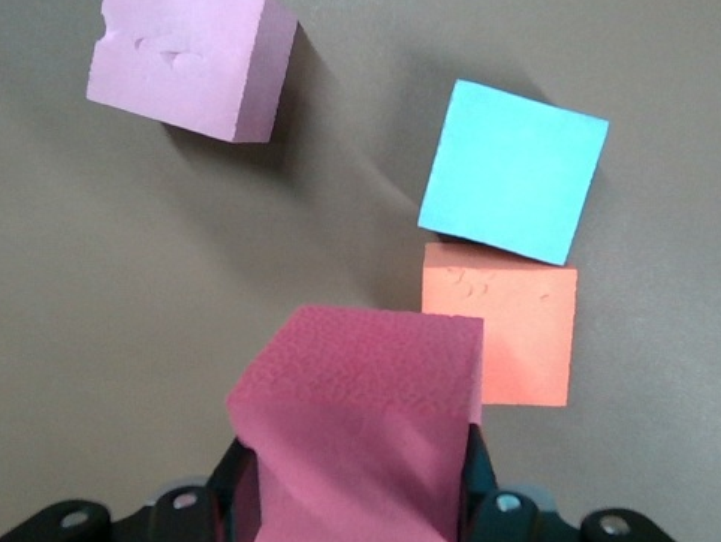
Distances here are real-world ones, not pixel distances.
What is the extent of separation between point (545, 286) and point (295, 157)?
13.7 centimetres

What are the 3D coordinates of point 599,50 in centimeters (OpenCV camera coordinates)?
(11.2, -10.4, 26.1)

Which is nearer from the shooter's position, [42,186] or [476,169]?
[476,169]

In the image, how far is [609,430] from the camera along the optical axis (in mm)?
301

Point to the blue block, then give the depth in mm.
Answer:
[513,172], 221 mm

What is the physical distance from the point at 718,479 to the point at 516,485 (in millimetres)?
107

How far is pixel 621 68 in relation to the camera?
0.26 metres

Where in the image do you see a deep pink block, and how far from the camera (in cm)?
[361, 448], 13.0 cm

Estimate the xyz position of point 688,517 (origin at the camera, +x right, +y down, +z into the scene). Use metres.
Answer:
(0.178, 0.134, 0.306)

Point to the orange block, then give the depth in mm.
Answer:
[498, 333], 236 mm

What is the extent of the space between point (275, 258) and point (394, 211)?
0.07 meters

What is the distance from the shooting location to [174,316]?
1.036 ft

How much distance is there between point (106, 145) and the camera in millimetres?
300

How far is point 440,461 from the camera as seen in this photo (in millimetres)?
126

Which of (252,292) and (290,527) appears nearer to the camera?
(290,527)

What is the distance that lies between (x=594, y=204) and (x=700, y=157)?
0.178 feet

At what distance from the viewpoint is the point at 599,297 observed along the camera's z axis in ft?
0.94

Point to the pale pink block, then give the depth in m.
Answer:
(187,44), 0.226 m

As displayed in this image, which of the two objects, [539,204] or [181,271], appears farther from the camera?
[181,271]

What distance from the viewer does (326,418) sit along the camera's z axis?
129 millimetres

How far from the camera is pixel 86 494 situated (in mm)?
346
